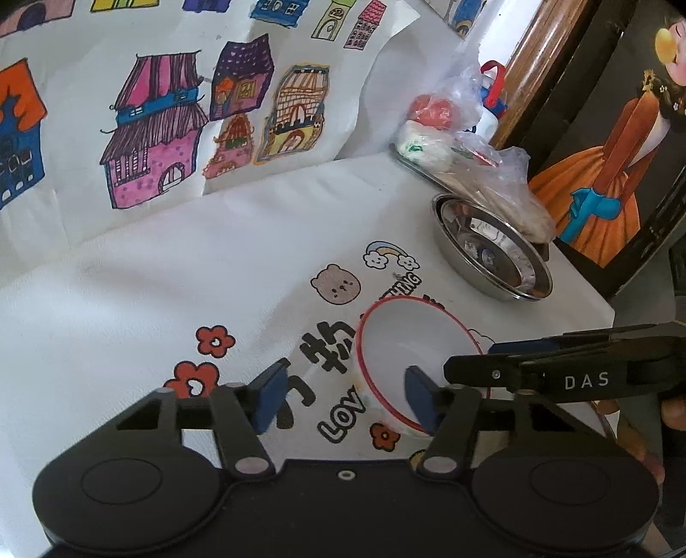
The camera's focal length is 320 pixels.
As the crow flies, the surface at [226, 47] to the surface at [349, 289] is 20 cm.
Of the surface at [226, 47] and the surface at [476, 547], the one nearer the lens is the surface at [476, 547].
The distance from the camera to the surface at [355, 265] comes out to 25 cm.
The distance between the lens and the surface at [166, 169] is 19 cm.
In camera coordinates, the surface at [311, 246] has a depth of 25 cm.
